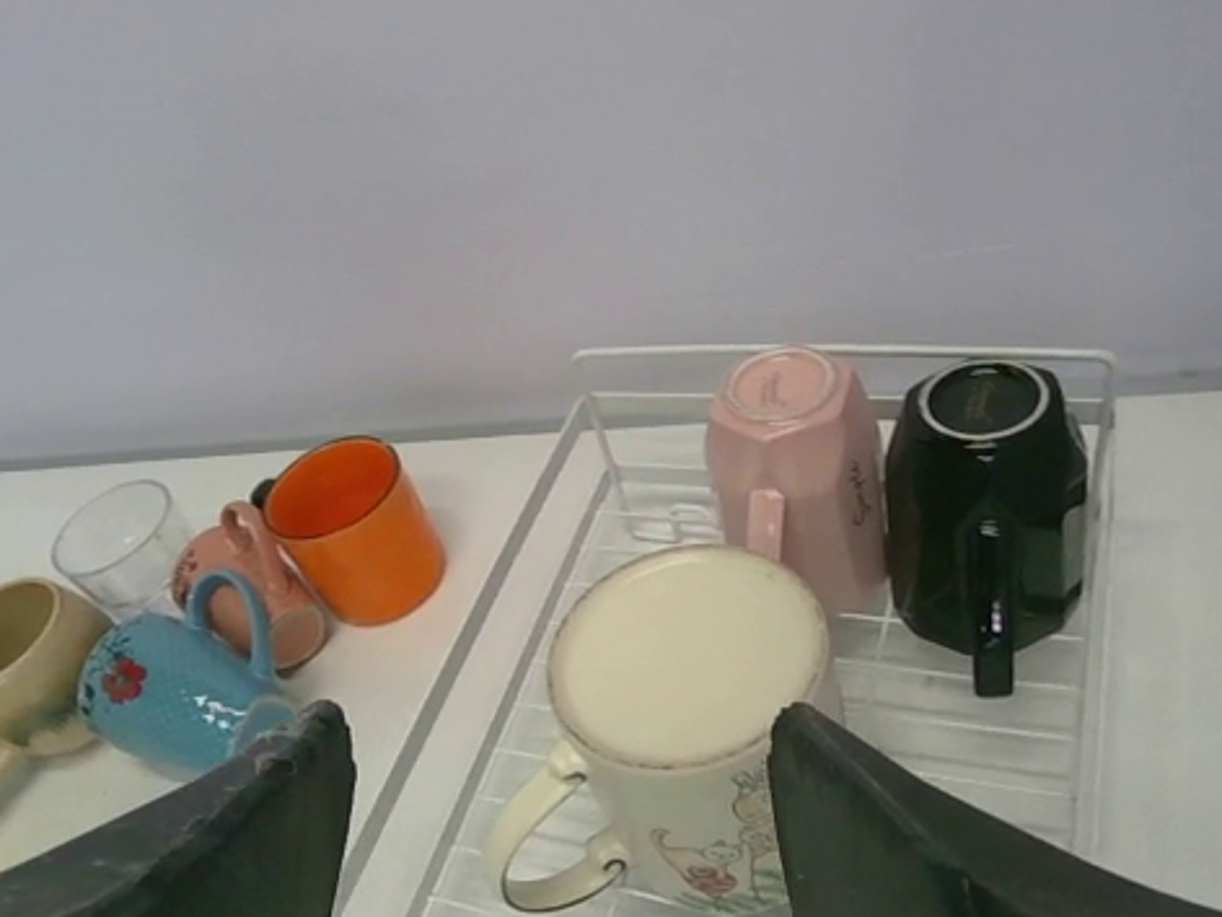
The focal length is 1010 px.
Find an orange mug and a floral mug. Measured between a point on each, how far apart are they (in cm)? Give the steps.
Orange mug: pixel (368, 571), depth: about 59.8 cm
Floral mug: pixel (166, 692), depth: about 54.7 cm
Gap across the image: about 12.1 cm
Depth gap = 59.8 - 54.7 = 5.1 cm
Distance = sqrt(gap across the image^2 + depth gap^2) = sqrt(12.1^2 + 5.1^2) = 13.1 cm
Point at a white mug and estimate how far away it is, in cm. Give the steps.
Pixel: (679, 659)
Opposite edges: (635, 873), (730, 547)
Apparent size = sqrt((730 - 635)^2 + (873 - 547)^2) = 340 px
Actual size: about 13.0 cm
Distance from the camera = focal length * actual size / apparent size = 1010 * 13.0 / 340 = 38.6 cm
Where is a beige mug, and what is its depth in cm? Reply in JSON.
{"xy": [53, 622], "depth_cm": 59.0}
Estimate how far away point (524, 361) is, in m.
0.709
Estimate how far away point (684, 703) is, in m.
0.339
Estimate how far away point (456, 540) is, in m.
0.665
